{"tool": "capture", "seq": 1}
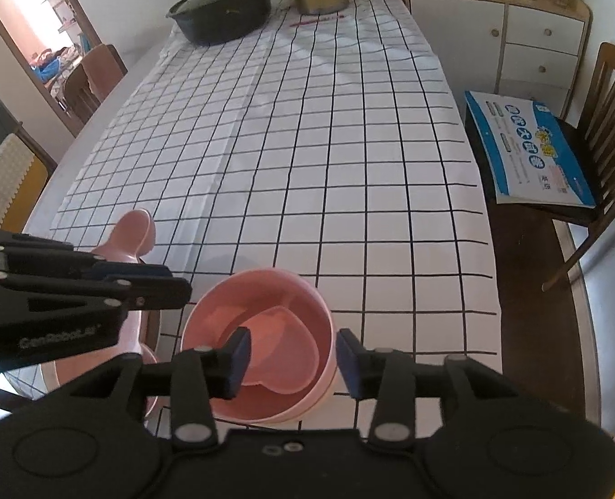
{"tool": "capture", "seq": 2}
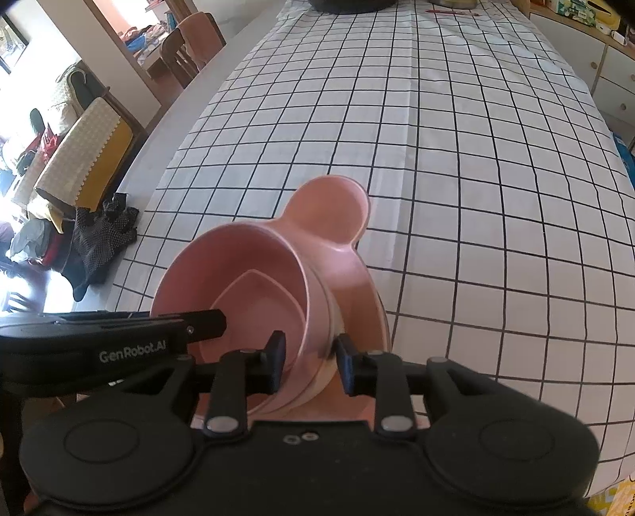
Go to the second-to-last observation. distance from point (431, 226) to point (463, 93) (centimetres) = 85.5
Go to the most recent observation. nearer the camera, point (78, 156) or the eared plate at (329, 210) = eared plate at (329, 210)
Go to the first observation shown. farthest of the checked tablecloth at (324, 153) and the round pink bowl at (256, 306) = checked tablecloth
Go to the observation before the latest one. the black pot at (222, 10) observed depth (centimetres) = 63.1
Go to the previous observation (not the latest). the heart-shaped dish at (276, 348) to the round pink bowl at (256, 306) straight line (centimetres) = 3.7
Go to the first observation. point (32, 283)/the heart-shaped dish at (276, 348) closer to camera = point (32, 283)
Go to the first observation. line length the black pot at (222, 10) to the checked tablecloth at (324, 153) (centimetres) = 53.2
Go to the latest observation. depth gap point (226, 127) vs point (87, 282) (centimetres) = 7.3
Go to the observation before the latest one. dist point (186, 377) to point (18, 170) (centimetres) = 228.5
